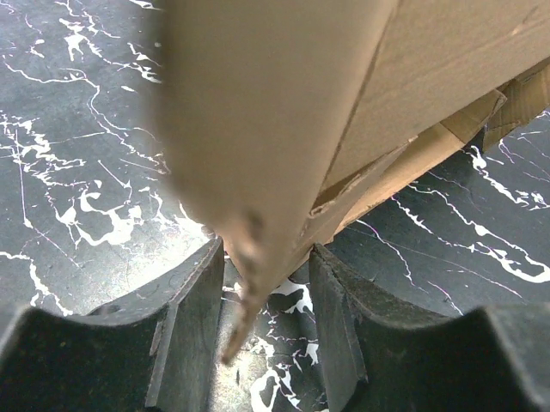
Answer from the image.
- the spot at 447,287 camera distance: 7 inches
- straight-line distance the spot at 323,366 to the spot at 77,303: 4 inches
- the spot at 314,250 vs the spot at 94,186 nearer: The spot at 314,250
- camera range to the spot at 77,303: 6 inches
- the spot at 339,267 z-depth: 4 inches
